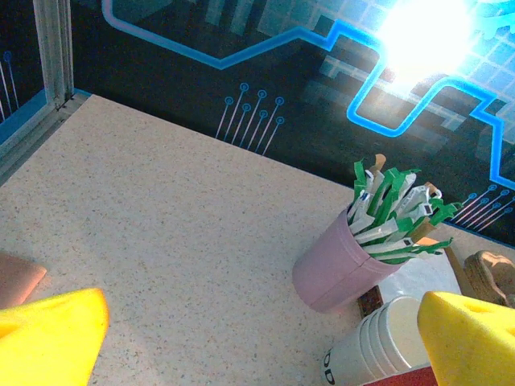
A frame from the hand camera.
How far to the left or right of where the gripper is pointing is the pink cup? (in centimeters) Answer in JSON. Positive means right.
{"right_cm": 9.8}
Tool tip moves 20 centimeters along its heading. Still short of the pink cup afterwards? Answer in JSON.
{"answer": true}
